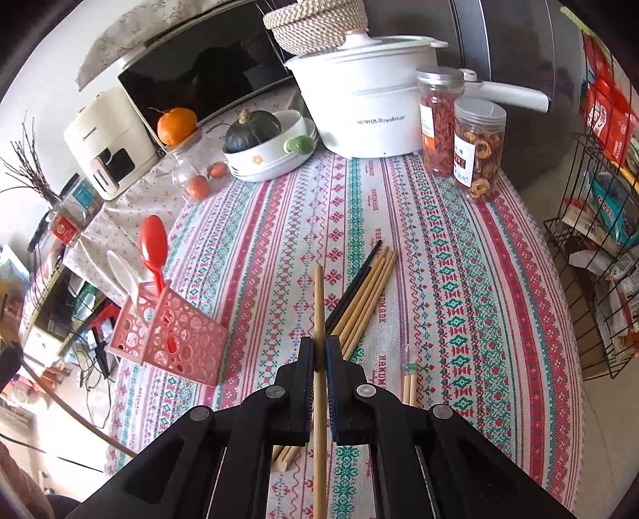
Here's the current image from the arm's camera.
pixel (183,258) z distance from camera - 0.35 metres
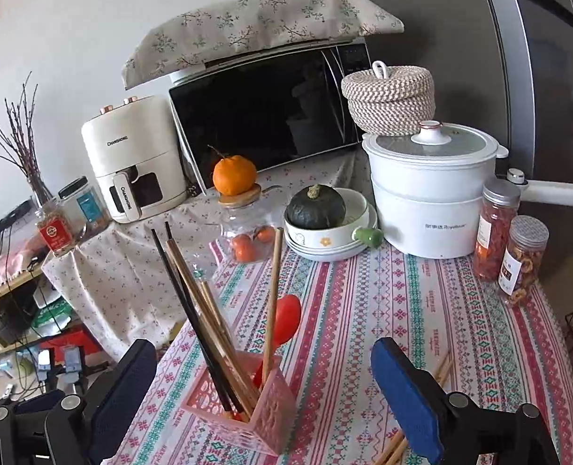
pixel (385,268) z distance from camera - 0.45 metres
